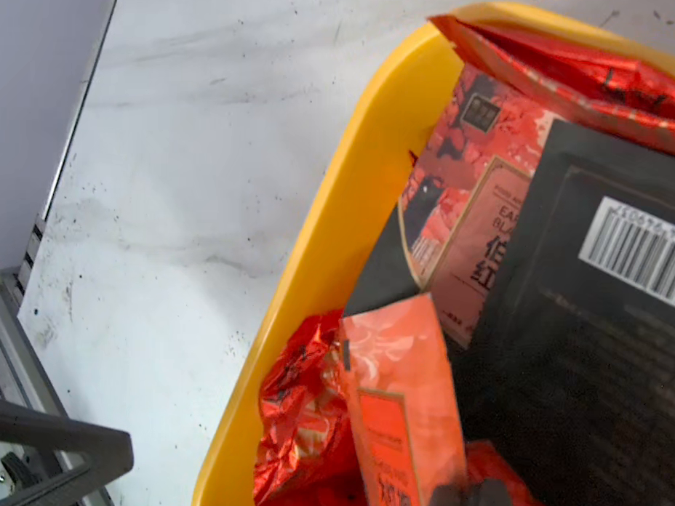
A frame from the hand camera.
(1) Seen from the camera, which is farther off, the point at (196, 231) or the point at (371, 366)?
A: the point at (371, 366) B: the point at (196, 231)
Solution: B
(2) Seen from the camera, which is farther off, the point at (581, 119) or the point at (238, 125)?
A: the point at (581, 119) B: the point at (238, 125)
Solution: B
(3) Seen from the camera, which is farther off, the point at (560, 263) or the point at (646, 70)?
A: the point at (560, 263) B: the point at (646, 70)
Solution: A
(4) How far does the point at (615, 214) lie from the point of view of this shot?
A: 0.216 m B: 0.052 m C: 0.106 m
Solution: C
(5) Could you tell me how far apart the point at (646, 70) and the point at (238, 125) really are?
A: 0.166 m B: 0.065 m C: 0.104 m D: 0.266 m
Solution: D
